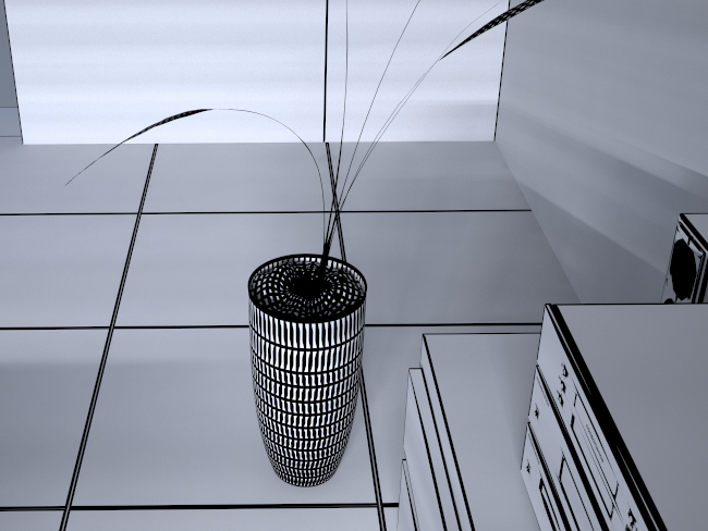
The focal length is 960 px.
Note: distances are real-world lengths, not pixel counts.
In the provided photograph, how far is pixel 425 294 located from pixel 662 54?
0.88m

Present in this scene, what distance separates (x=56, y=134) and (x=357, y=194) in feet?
3.63

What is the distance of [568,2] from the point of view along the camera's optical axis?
8.45ft

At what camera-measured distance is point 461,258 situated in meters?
2.73

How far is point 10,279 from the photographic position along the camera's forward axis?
254 cm

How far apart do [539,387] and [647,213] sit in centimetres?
98

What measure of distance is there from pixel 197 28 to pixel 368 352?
139cm

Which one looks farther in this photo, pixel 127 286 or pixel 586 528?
pixel 127 286

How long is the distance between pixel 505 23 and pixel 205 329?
155 centimetres

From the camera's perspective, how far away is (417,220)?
9.54 feet

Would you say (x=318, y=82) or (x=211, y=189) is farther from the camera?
(x=318, y=82)

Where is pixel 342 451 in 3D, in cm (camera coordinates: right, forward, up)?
(-2, 190, -36)

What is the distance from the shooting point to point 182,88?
10.6 ft

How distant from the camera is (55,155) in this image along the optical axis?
10.6ft

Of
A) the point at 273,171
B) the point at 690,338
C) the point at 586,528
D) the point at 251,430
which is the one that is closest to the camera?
the point at 586,528

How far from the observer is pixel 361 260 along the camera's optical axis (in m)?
2.69

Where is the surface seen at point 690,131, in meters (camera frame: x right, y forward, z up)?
(0.64, 1.88, 0.26)

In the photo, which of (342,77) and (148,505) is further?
(342,77)

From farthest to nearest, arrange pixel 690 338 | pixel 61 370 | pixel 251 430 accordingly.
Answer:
pixel 61 370
pixel 251 430
pixel 690 338

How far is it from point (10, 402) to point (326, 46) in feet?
5.41

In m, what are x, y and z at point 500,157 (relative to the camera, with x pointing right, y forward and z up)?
(0.50, 3.32, 0.37)

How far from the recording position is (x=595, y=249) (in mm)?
2433

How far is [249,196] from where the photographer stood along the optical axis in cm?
301
